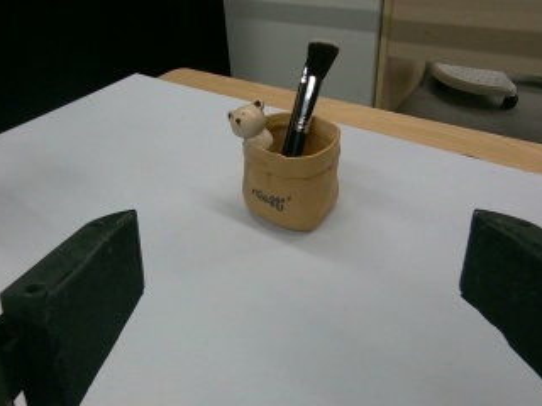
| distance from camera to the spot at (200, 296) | 27.0 centimetres |
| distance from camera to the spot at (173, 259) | 30.1 centimetres |
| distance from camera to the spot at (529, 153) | 40.5 centimetres |
